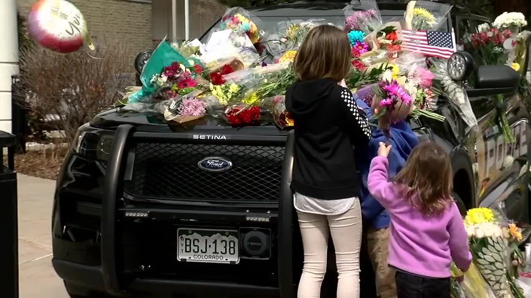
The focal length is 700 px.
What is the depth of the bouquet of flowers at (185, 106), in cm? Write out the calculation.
Edge pixels: (163, 115), (205, 101)
Actual span ≈ 24.3 cm
Span in pixels = √((205 − 163)² + (115 − 101)²) = 44 px
Depth = focal length × actual span / span in pixels = 700 × 24.3 / 44 = 386.6 cm
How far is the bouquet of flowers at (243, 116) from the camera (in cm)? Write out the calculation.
Edge pixels: (225, 116), (261, 115)
Actual span ≈ 19.2 cm
Span in pixels = √((261 − 225)² + (116 − 115)²) = 36 px
Depth = focal length × actual span / span in pixels = 700 × 19.2 / 36 = 373.3 cm
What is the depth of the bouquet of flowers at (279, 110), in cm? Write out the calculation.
Edge pixels: (272, 96), (283, 129)
Actual span ≈ 18.2 cm
Span in pixels = √((283 − 272)² + (129 − 96)²) = 35 px
Depth = focal length × actual span / span in pixels = 700 × 18.2 / 35 = 364.0 cm
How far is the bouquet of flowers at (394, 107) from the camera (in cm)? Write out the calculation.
Edge pixels: (387, 70), (387, 143)
Actual span ≈ 35.8 cm
Span in pixels = 143 − 70 = 73 px
Depth = focal length × actual span / span in pixels = 700 × 35.8 / 73 = 343.3 cm
